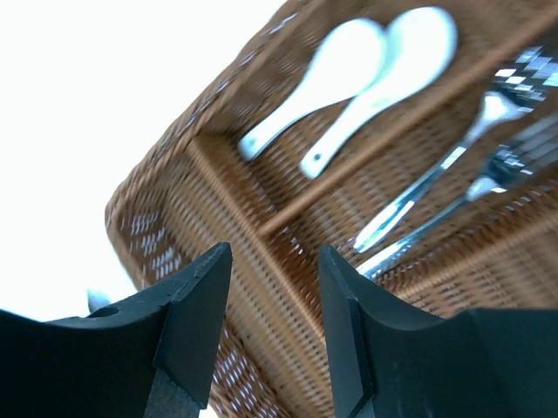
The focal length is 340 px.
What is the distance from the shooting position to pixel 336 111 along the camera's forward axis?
262 millimetres

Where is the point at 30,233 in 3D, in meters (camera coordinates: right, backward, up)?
(-0.332, -0.439, -0.035)

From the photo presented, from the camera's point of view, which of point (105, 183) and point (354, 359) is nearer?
point (354, 359)

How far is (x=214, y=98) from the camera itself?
0.239 meters

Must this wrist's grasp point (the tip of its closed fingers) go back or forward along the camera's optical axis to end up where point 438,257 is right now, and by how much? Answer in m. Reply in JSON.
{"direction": "forward", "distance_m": 0.074}

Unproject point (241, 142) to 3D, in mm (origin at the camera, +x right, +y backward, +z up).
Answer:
(-38, -284, 53)

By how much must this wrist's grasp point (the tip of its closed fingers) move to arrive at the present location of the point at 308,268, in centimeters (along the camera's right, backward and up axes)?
(2.3, -12.4, -3.0)

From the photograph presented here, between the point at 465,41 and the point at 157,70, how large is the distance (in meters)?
0.263

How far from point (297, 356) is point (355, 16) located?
0.283 meters

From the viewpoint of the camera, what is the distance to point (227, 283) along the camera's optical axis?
0.464ft

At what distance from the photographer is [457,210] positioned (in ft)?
0.790

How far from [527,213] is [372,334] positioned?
7.48 inches

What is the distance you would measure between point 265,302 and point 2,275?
16.42 inches

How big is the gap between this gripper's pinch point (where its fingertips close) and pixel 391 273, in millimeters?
138

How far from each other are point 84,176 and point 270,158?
237 mm

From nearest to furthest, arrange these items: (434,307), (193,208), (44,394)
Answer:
(44,394) → (434,307) → (193,208)

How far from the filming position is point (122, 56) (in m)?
0.339

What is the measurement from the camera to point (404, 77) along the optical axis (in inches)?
8.71

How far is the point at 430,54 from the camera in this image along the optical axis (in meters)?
0.209

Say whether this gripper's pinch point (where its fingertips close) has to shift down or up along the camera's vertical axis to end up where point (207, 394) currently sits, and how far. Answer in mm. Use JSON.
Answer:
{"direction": "down", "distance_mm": 42}

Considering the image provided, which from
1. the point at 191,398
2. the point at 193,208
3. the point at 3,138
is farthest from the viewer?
the point at 3,138

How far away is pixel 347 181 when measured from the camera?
0.880 feet

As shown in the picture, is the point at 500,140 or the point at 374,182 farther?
the point at 374,182

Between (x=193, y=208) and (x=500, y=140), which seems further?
(x=193, y=208)

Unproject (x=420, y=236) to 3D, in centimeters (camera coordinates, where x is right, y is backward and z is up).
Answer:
(10.0, -25.3, -2.2)

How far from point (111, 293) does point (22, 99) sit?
0.255m

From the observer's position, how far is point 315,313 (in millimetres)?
241
